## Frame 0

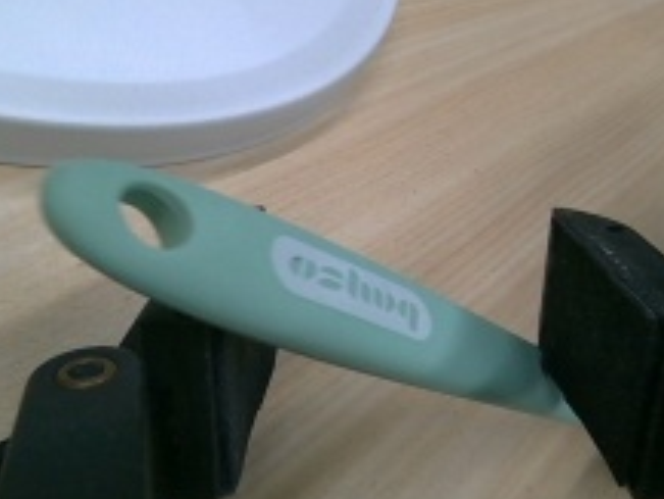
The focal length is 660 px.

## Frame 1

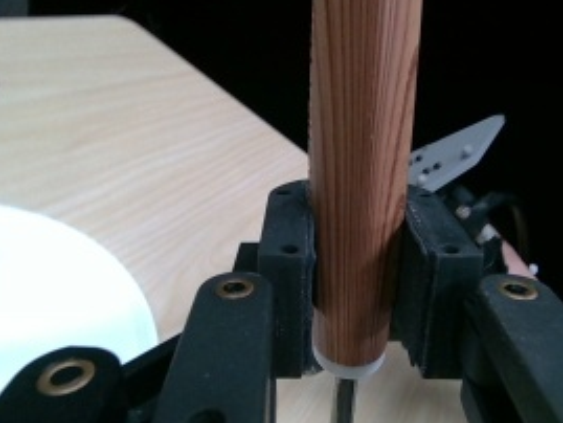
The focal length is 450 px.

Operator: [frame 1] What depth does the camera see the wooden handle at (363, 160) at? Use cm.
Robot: 8.7 cm
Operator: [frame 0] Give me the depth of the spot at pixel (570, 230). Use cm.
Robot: 9.6 cm
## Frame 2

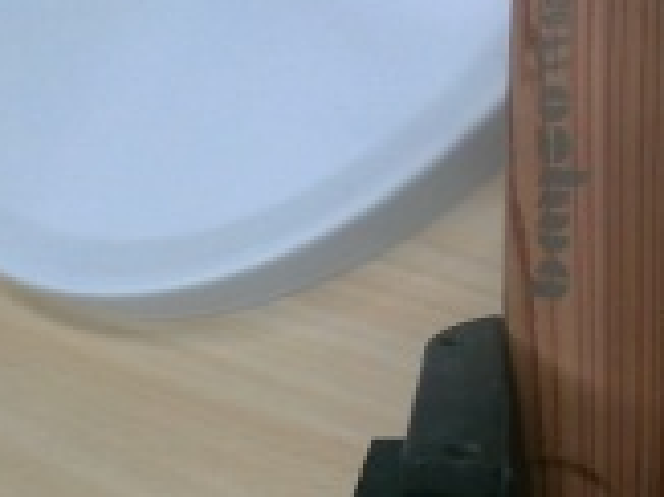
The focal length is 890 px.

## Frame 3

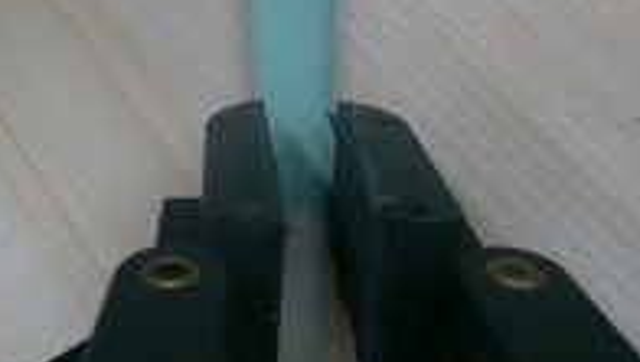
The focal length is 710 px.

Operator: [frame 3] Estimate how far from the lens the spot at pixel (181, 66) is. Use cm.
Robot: 12.4 cm
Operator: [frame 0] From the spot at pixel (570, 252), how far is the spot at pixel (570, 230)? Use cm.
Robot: 0.3 cm
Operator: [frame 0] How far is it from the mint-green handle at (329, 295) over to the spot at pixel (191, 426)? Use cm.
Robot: 2.2 cm
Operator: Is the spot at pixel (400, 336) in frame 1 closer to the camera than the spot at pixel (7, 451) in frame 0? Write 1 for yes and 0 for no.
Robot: 0
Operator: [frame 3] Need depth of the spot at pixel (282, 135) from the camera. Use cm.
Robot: 9.9 cm
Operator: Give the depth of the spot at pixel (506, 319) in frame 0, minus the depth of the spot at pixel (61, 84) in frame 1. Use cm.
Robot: -28.6 cm
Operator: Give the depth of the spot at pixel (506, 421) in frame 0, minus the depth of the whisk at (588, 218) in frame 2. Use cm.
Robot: 6.0 cm
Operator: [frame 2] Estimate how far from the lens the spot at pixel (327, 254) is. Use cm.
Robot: 16.4 cm
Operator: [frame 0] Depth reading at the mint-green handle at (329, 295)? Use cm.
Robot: 7.9 cm
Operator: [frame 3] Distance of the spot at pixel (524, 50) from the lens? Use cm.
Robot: 12.7 cm
